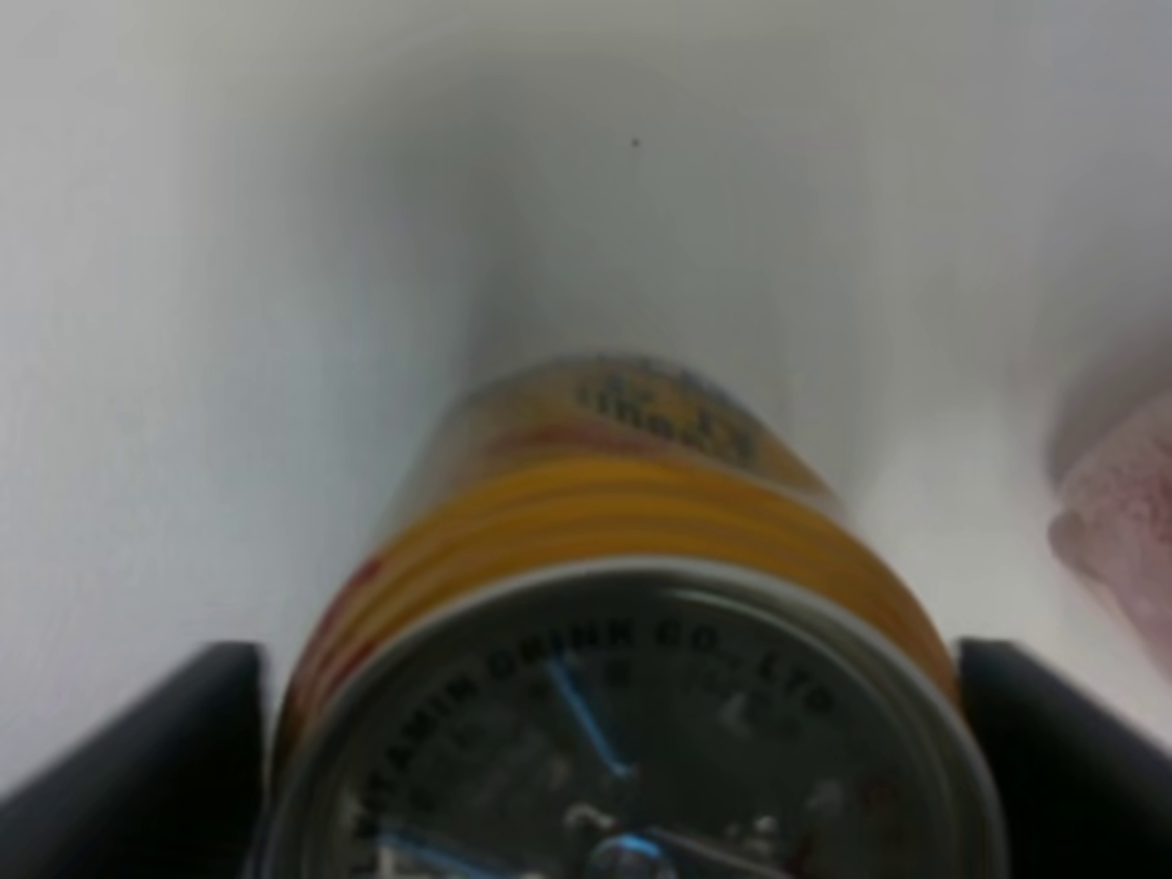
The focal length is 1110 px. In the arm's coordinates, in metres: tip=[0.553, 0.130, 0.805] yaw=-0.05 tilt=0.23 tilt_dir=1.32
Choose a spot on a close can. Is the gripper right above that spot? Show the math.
Close can: pixel (632, 548)
Spot straight below the gripper: (613, 718)
Gap right in the image ≈ -0.002 m
Gap up in the image ≈ 0.027 m
Image right, in the arm's axes = (cos(yaw), sin(yaw)) = (cos(-0.05), sin(-0.05)) = (0.999, -0.050)
Image up, in the arm's axes = (-sin(yaw), cos(yaw)) = (0.050, 0.999)
Move = gap right × image right + gap up × image up = -0.002 × (0.999, -0.050) + 0.027 × (0.050, 0.999) = (-0.001, 0.027) m
Goal = tip + move = (0.553, 0.130) + (-0.001, 0.027) = (0.552, 0.157) m
Length of the move = √((-0.001)² + 0.027²) = 0.027 m
Lined up (within 0.02 m)? 0.027 ≥ 0.02, so no
